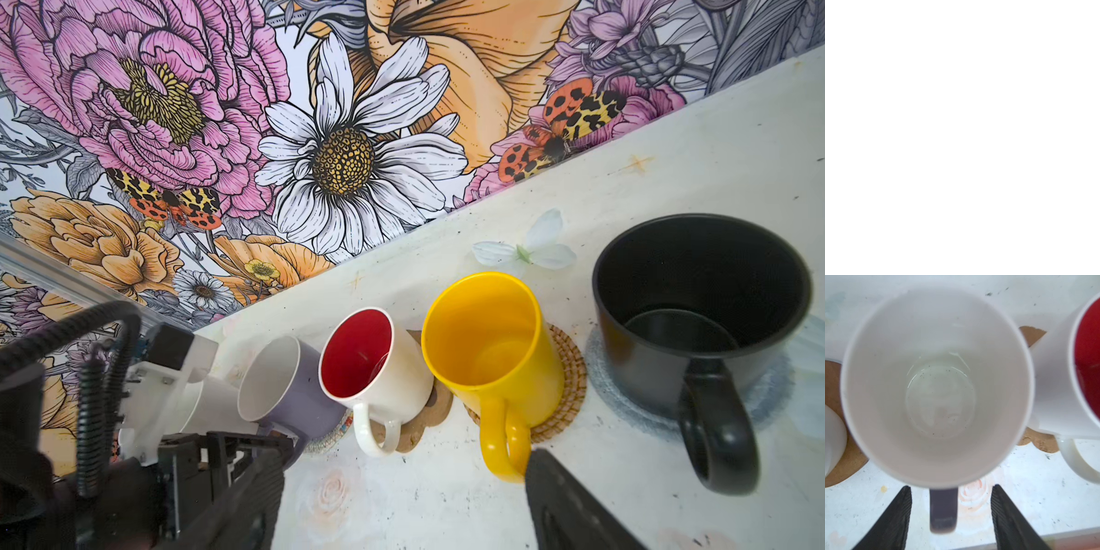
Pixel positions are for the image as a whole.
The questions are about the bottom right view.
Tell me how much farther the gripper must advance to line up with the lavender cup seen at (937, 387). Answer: 8.6 cm
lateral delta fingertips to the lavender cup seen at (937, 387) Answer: Left by 1.3 cm
